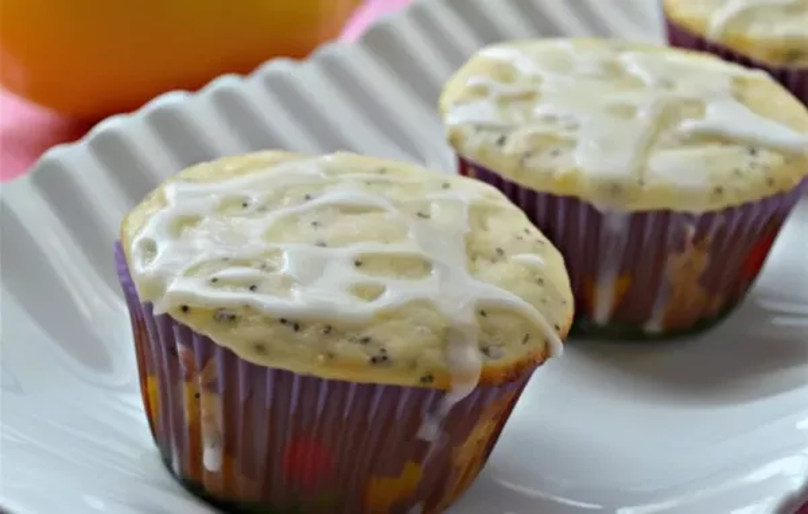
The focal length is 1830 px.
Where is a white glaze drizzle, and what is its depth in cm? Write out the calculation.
Position in the image: (321, 264)
Edges: (143, 228), (555, 333)
Apparent size = √((555 - 143)² + (333 - 228)²) = 425 px
Actual size ≈ 6.5 cm
Depth = focal length × actual size / apparent size = 1830 × 6.5 / 425 = 28.0 cm
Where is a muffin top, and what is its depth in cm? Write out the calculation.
Position in the image: (352, 269)
Edges: (121, 229), (570, 306)
Apparent size = √((570 - 121)² + (306 - 229)²) = 456 px
Actual size ≈ 7.0 cm
Depth = focal length × actual size / apparent size = 1830 × 7.0 / 456 = 28.1 cm
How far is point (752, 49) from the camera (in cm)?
39.5
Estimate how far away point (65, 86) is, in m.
0.380
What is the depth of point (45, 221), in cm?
32.6
